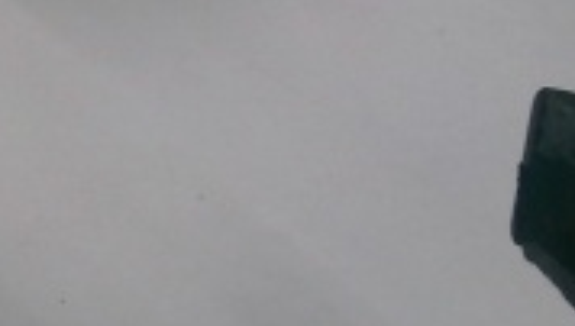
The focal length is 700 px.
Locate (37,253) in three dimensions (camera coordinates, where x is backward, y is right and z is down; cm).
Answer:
(-15.2, -5.5, 2.0)

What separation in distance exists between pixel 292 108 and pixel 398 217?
1.79 inches

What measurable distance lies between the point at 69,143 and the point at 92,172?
0.42 inches

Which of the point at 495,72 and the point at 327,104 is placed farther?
the point at 495,72

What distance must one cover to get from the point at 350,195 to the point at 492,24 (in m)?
0.150

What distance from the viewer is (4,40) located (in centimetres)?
19.0

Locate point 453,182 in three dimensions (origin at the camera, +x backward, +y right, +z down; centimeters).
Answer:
(-23.1, 5.0, 0.5)

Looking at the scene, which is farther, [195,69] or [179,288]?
[195,69]

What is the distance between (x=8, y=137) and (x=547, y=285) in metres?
0.153

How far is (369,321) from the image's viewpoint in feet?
0.590

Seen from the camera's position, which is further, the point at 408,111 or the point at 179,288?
the point at 408,111

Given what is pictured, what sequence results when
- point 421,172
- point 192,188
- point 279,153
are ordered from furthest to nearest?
point 421,172, point 279,153, point 192,188

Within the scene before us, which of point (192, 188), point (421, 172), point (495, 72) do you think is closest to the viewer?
point (192, 188)

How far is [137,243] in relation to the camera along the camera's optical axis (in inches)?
6.49

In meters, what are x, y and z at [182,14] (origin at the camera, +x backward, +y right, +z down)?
(-0.234, -0.036, -0.050)

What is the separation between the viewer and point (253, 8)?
25.4cm

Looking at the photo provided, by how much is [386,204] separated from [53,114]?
3.82 inches

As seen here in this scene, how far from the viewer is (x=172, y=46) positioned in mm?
220

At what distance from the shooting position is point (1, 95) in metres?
0.177

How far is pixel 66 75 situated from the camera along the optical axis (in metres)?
0.192

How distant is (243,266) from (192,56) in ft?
0.251

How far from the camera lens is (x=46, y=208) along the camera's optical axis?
0.160 metres

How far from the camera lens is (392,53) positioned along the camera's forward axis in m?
0.271
